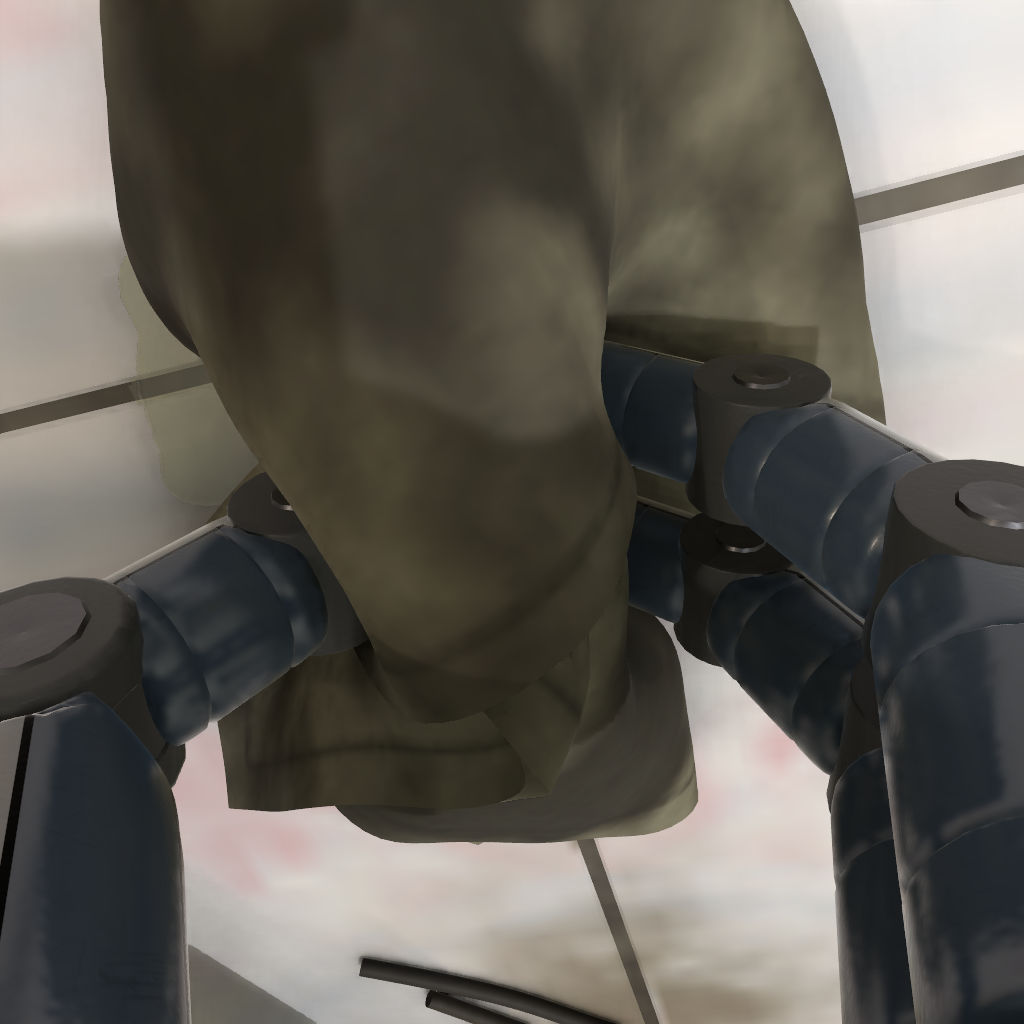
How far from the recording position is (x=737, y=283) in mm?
114

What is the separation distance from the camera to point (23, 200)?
125mm

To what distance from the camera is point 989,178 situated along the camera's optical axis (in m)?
0.120

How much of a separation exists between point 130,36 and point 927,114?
0.325ft

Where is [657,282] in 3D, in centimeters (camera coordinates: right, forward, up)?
(2.0, 11.7, 3.2)

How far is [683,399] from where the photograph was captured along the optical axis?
4.07 inches

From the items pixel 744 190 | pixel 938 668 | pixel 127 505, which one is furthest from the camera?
pixel 127 505

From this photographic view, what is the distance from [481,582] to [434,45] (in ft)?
0.156

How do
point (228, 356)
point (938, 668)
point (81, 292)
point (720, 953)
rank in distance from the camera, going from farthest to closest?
point (720, 953) > point (81, 292) > point (228, 356) > point (938, 668)

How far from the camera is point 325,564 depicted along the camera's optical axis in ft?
0.329

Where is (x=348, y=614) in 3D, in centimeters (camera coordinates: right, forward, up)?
(-2.0, 10.5, -1.3)

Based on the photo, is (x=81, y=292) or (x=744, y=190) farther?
(x=81, y=292)

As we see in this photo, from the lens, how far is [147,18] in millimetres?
79

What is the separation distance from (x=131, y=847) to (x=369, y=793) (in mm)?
56

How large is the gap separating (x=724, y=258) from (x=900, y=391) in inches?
1.73

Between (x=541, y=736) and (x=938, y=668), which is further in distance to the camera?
(x=541, y=736)

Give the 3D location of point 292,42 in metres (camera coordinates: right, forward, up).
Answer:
(-0.019, 0.073, 0.040)

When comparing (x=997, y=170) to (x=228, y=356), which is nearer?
(x=228, y=356)

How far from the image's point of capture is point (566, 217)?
3.24 inches

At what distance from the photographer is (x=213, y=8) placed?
0.075m

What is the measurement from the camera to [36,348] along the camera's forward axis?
13.8 centimetres

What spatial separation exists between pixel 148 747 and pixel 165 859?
2.1cm

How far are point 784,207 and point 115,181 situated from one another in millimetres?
80
